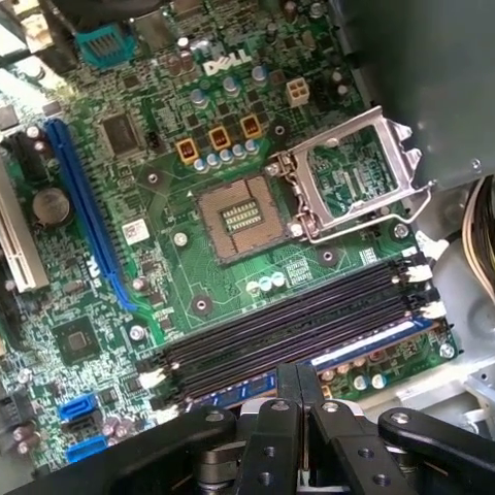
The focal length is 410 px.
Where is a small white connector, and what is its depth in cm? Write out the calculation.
Location: (298, 93)
Edge pixels: (293, 79), (301, 104)
Size in pixels = sqrt((301 - 293)**2 + (104 - 79)**2) = 26 px
Actual size ~ 1.3 cm
Distance from the camera = focal length * actual size / size in pixels = 410 * 1.3 / 26 = 20.5 cm
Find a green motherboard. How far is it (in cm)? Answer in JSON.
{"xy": [208, 250], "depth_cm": 22.8}
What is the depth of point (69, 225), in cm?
22.6
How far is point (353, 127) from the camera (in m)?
0.21
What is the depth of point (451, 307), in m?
0.24
